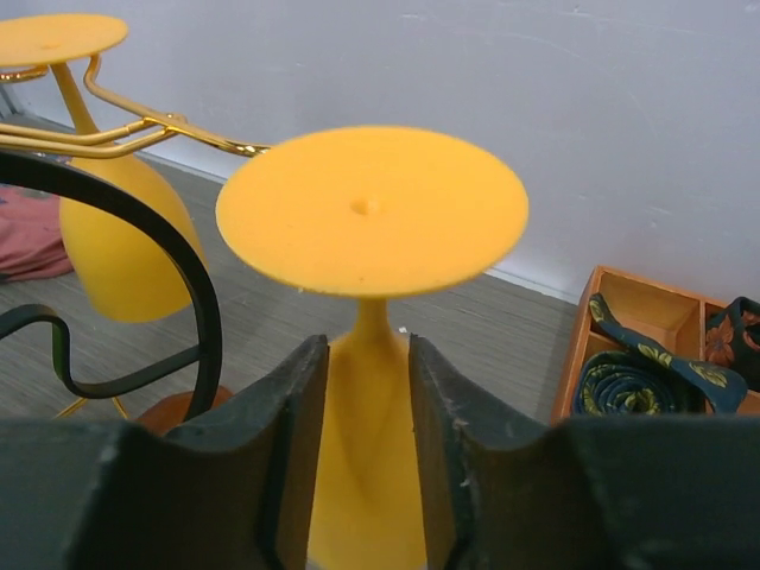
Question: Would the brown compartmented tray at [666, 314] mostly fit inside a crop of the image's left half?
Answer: no

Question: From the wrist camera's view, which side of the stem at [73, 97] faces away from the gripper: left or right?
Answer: left

